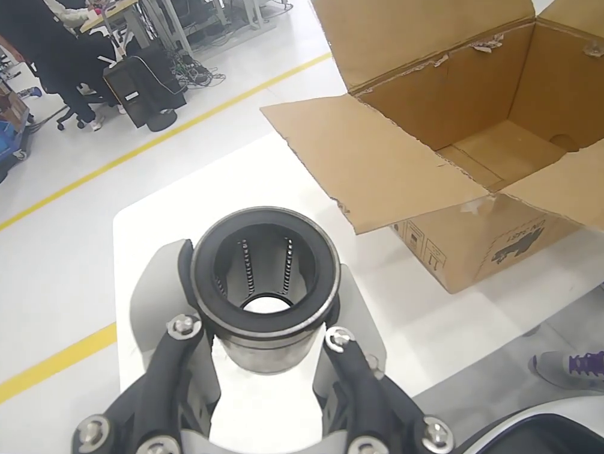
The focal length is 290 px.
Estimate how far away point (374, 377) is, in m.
0.082
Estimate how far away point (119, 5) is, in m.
2.052
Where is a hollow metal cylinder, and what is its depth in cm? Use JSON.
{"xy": [257, 253], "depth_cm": 12.4}
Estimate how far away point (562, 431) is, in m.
0.482
